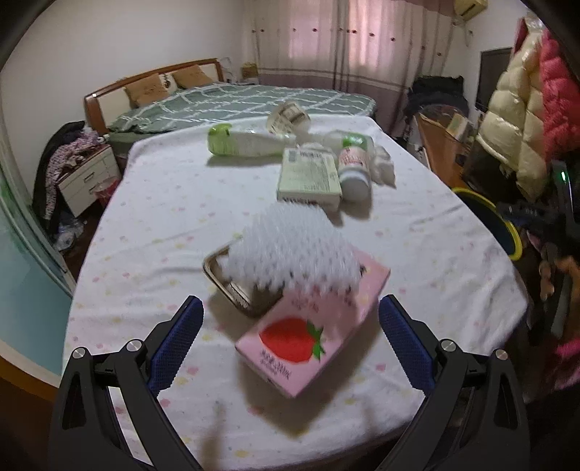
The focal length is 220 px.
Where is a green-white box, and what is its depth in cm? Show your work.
Position in the image: (310, 174)
Edges: (280, 172), (339, 182)
Size in pixels = √((339 - 280)² + (182 - 172)²) = 60 px
True size ≈ 7.5 cm
Distance = focal length · true size / size in pixels = 220 · 7.5 / 60 = 27.5 cm
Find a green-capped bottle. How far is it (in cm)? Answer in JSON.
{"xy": [247, 143], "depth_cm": 34.7}
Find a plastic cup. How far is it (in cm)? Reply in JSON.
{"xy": [288, 116], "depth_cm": 36.6}
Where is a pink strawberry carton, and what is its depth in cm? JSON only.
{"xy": [300, 340], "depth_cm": 12.6}
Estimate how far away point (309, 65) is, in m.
2.475
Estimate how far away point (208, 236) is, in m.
0.241
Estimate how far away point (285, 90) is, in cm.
198.3
